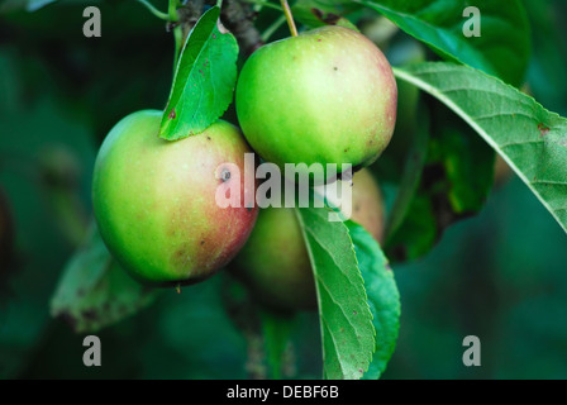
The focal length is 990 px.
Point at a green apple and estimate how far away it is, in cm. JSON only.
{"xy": [170, 200], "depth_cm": 39.2}
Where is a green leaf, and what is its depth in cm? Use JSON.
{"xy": [338, 296], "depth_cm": 42.4}
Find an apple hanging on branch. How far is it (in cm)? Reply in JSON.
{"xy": [318, 100], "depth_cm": 38.3}
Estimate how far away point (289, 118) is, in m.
0.39
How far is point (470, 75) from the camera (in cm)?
43.6
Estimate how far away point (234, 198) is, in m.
0.40
